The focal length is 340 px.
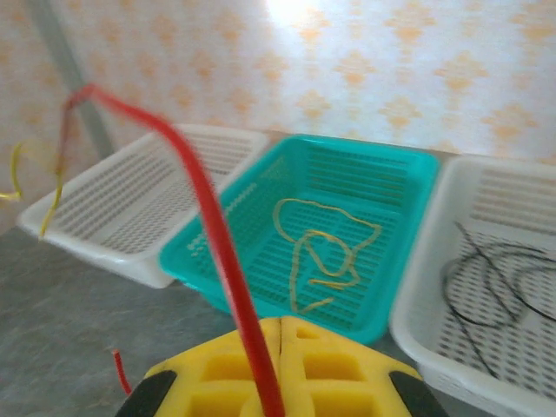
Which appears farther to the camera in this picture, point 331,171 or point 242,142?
point 242,142

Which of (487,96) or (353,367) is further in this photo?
(487,96)

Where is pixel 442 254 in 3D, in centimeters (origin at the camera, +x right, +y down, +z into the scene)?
(20.6, 6.3, 43.2)

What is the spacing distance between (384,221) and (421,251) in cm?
19.5

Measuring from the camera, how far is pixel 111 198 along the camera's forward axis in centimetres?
60.8

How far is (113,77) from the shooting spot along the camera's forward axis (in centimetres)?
74.2

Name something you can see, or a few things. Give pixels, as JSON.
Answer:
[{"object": "red cable", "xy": [218, 252]}]

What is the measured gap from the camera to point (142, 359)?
406 millimetres

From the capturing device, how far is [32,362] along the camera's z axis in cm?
41.7

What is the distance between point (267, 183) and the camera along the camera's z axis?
551 mm

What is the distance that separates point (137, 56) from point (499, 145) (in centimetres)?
66.5

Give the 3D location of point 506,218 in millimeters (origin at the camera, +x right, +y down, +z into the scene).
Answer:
(330, 19, 495)

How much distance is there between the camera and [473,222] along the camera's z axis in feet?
1.682

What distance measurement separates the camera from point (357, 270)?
474 millimetres

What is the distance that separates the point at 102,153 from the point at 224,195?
1.852 feet

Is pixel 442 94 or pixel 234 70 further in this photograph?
pixel 234 70

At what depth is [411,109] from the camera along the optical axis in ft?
1.650

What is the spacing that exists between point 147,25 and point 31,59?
0.285 m
